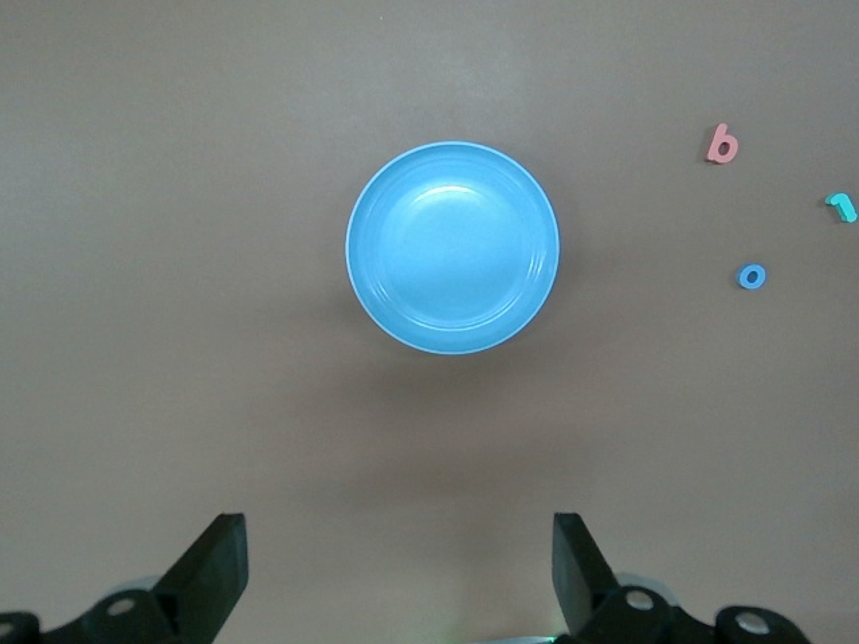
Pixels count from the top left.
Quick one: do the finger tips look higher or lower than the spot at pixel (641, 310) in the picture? Lower.
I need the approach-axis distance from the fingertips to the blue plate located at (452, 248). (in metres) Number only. 0.347
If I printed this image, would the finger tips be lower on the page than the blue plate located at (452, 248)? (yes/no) Yes.
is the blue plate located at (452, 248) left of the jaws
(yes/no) No.
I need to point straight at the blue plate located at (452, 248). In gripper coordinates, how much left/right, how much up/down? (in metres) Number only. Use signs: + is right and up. (0.028, 0.108)
